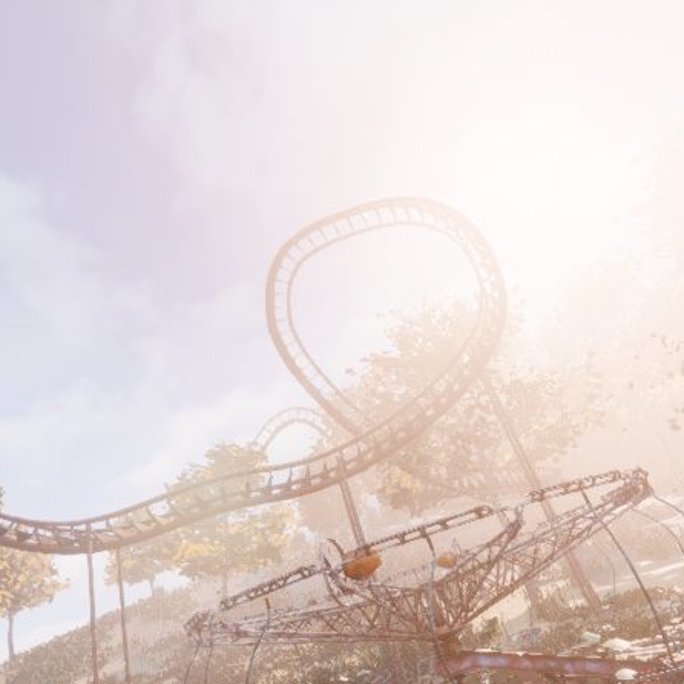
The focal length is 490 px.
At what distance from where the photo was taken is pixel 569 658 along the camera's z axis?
31.1 ft

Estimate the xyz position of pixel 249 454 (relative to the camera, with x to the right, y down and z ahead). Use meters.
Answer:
(-7.81, 9.64, 40.78)

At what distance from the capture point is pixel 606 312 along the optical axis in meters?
58.1

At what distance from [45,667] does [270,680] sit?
3159 centimetres

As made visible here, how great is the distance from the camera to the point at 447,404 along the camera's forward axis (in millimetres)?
22641

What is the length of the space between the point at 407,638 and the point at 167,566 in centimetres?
5592

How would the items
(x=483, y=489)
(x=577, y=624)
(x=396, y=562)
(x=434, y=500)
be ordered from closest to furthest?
(x=577, y=624) < (x=483, y=489) < (x=434, y=500) < (x=396, y=562)

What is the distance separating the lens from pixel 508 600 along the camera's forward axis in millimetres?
29721

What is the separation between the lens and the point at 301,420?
194 ft

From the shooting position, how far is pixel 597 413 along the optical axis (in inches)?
1209

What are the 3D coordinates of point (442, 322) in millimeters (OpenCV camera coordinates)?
(7025, -1190, 34533)

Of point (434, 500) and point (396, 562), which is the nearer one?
point (434, 500)

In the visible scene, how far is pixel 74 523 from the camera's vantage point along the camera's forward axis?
19273 millimetres

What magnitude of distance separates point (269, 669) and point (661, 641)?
25.9 metres

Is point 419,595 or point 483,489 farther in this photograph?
point 483,489

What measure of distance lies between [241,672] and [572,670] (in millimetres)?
28443

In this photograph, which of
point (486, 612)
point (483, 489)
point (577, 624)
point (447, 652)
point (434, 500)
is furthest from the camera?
point (434, 500)

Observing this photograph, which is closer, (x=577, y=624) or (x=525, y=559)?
(x=577, y=624)

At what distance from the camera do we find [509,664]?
9487 millimetres

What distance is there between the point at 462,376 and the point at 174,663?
104 feet

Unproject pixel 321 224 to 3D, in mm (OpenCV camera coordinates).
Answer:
(-1179, -6499, 28029)

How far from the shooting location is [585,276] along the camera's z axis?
62.5m

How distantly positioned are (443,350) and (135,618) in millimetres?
51986
